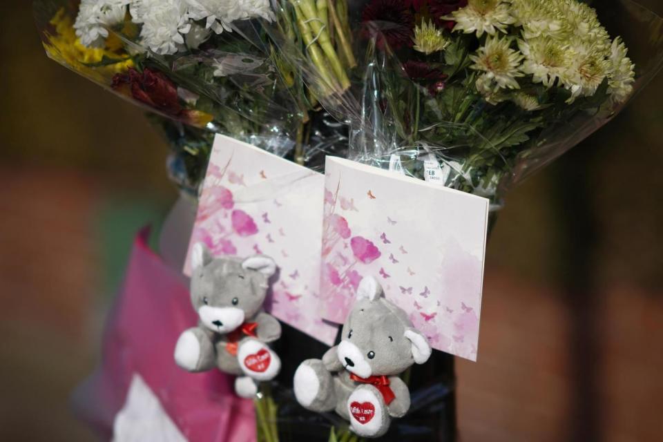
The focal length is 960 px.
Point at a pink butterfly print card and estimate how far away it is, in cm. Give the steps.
Position in the image: (267, 224)
Edges: (217, 135), (331, 342)
Span in the image = sqrt((331 - 217)**2 + (342 - 135)**2) = 236 px
Physical span ~ 22.4 cm
Distance = focal length * physical span / span in the image = 960 * 22.4 / 236 = 91.1 cm
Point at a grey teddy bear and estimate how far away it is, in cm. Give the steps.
Position in the image: (365, 364)
Edges: (340, 414), (394, 305)
Span in the image = sqrt((394 - 340)**2 + (414 - 305)**2) = 122 px
Physical span ~ 10.3 cm
Distance = focal length * physical span / span in the image = 960 * 10.3 / 122 = 81.0 cm
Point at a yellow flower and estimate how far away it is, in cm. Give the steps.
Position in the image: (82, 54)
Edges: (46, 31), (123, 71)
Span in the image = sqrt((123 - 46)**2 + (71 - 31)**2) = 87 px
Physical span ~ 8.2 cm
Distance = focal length * physical span / span in the image = 960 * 8.2 / 87 = 90.5 cm
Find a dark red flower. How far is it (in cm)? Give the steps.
Position in the image: (157, 94)
Edges: (115, 74), (208, 122)
Span in the image = sqrt((208 - 115)**2 + (122 - 74)**2) = 105 px
Physical span ~ 9.6 cm
Distance = focal length * physical span / span in the image = 960 * 9.6 / 105 = 87.8 cm
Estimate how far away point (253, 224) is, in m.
0.92
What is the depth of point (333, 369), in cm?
84.7
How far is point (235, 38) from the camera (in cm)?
84.5
